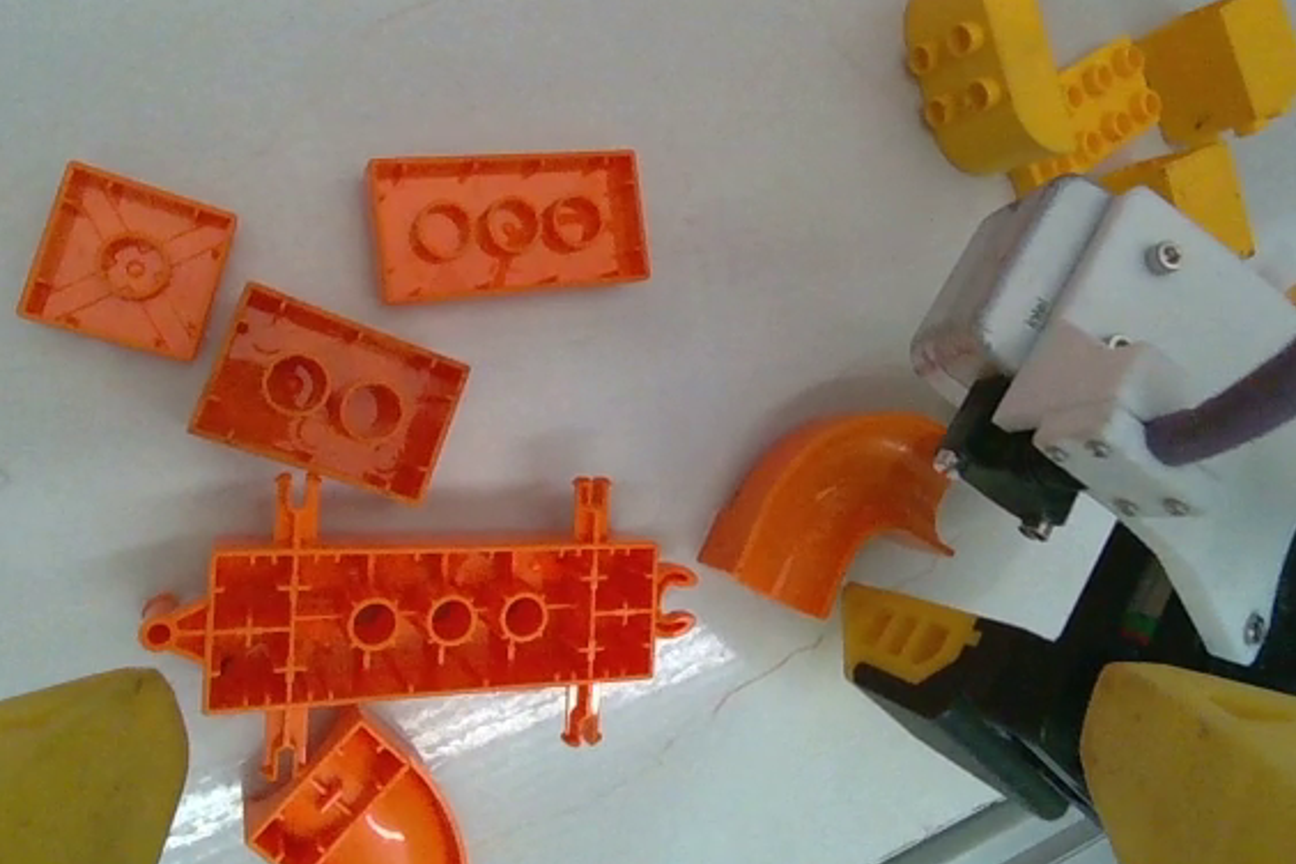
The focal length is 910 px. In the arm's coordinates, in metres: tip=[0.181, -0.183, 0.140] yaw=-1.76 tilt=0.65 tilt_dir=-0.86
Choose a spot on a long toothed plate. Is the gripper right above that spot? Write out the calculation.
Long toothed plate: at (433, 621)
Where the gripper would land: (413, 568)
Offset right in the image ≈ 0.004 m
Offset up in the image ≈ -0.011 m
Image right, in the arm's axes = (cos(yaw), sin(yaw)) = (cos(-1.76), sin(-1.76)) = (-0.188, -0.982)
Image up, in the arm's axes = (-sin(yaw), cos(yaw)) = (0.982, -0.188)
Move = offset right * image right + offset up * image up = 0.004 * (-0.188, -0.982) + (-0.011) * (0.982, -0.188) = (-0.012, -0.002) m
New position = tip + move = (0.181, -0.183) + (-0.012, -0.002) = (0.169, -0.185) m
Length of the move = sqrt((-0.012)^2 + (-0.002)^2) = 0.012 m
Lined up (within 0.02 m)? 0.012 < 0.02, so yes
